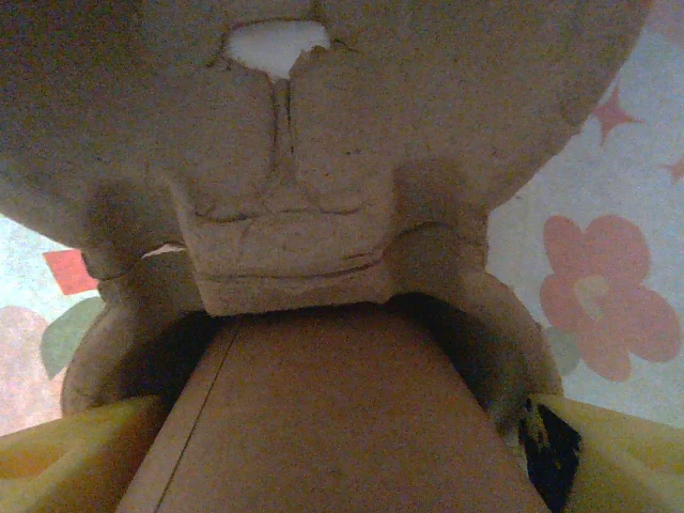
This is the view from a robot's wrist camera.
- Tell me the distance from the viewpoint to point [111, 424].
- 7.5 centimetres
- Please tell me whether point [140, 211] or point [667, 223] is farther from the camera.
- point [667, 223]
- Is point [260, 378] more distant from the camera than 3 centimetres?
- yes
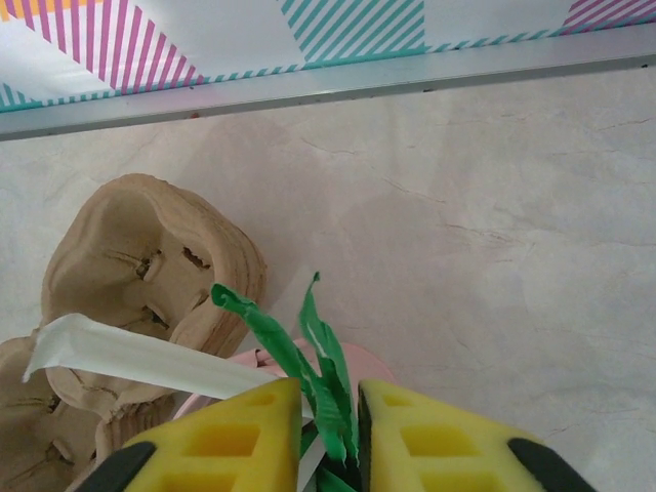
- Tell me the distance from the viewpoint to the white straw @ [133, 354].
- 10.5 centimetres
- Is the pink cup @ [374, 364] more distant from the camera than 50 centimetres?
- no
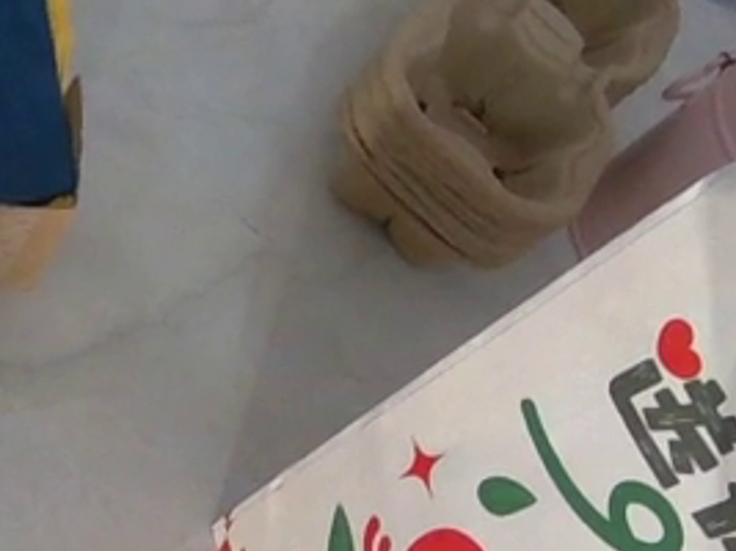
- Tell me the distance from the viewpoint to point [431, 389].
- 28.5 centimetres
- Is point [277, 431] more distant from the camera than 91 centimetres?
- no
